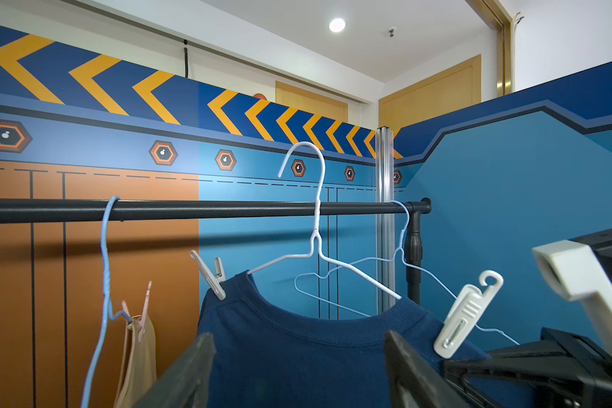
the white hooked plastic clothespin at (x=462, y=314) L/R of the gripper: Right.
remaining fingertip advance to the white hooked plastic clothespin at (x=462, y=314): 7.5 cm.
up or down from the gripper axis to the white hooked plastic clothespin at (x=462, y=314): Down.
